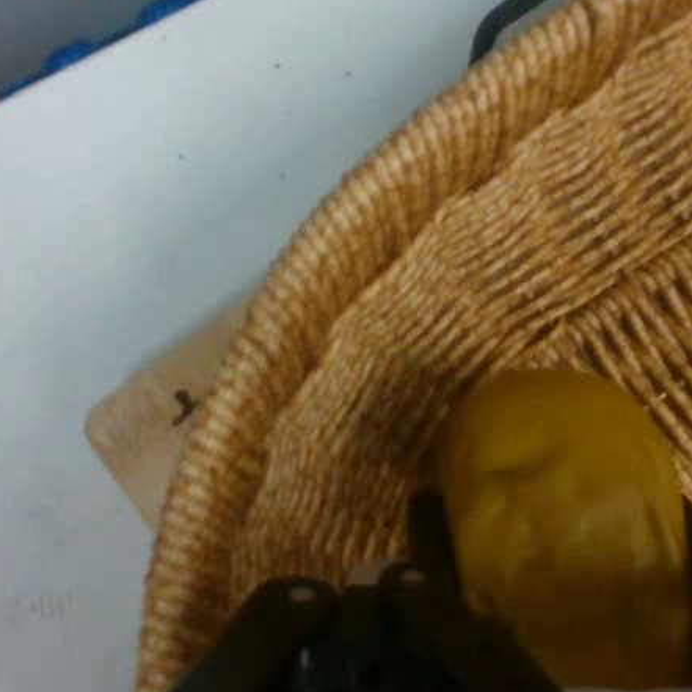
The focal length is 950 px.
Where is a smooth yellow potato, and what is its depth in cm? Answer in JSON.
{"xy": [567, 513], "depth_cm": 15.3}
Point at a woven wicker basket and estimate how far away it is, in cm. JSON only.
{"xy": [361, 338], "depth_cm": 19.7}
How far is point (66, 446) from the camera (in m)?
0.249
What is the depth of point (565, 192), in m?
0.210
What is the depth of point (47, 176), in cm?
25.5
